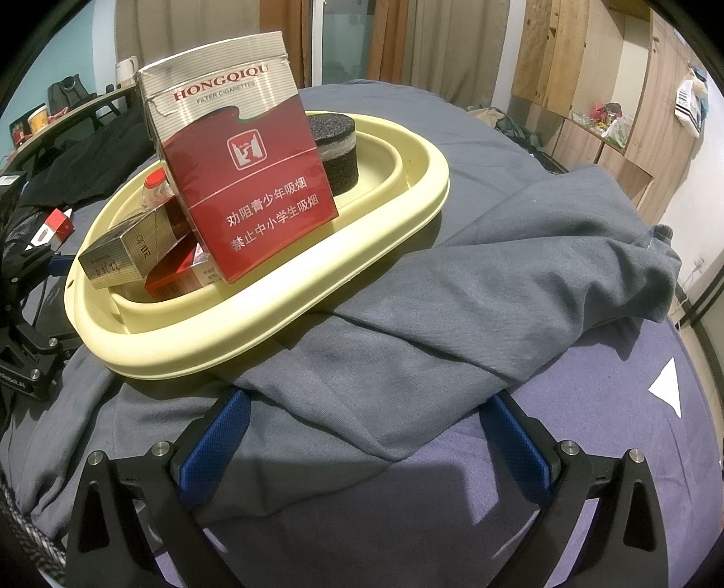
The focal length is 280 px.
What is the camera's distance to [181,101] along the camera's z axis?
67 mm

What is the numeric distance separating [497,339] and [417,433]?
50mm

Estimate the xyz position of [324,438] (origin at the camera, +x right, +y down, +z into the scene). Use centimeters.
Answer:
(-1.4, 4.9, 10.5)

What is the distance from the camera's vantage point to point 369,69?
1269 mm

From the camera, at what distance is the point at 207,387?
11.5cm

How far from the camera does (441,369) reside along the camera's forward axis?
0.109 meters

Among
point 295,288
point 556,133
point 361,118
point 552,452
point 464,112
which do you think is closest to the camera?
point 552,452

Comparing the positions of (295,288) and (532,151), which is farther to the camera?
(532,151)

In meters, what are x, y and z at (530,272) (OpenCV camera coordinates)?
(0.080, -0.020, 0.117)

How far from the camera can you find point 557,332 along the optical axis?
0.108 m

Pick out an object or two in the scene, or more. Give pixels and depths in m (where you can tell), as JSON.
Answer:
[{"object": "pale yellow basin", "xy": [281, 317], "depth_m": 0.101}, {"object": "black foam puck", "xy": [338, 149]}, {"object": "grey garment", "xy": [474, 308], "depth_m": 0.115}]

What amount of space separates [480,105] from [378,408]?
204.8 cm

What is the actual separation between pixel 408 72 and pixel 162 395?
186.1cm

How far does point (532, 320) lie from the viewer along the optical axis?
0.360ft

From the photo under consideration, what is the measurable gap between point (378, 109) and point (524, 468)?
0.495 metres

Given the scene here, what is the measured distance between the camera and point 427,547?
0.279 feet

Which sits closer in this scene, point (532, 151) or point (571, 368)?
point (571, 368)

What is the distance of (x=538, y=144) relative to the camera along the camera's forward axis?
1.311 meters
